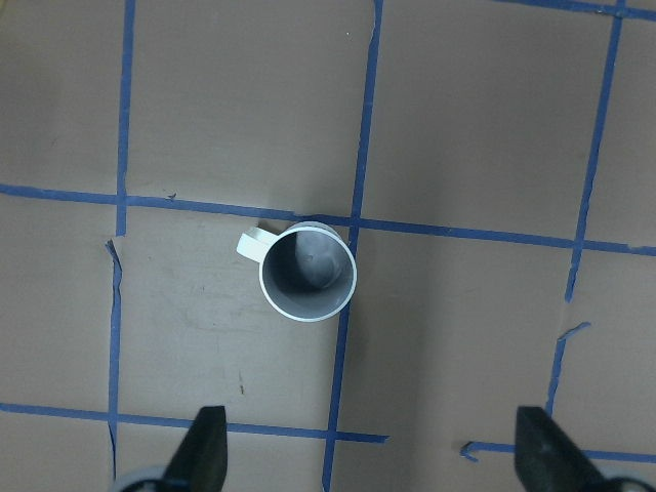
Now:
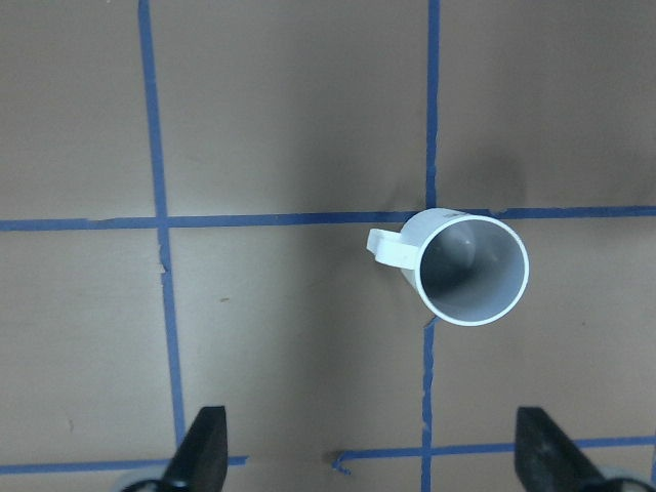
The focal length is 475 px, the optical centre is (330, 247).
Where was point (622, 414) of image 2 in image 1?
out of view
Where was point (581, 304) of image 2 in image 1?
out of view
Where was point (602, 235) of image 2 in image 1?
out of view
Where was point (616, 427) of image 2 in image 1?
out of view
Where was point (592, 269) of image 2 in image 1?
out of view
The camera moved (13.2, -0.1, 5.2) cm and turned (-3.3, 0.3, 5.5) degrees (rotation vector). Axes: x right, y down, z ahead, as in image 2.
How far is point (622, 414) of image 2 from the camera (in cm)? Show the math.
Match in image 1: out of view, so can't triangulate
Depth by eye ≈ 50.7 cm
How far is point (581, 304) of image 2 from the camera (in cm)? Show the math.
Match in image 1: out of view, so can't triangulate
Depth by eye ≈ 47.9 cm
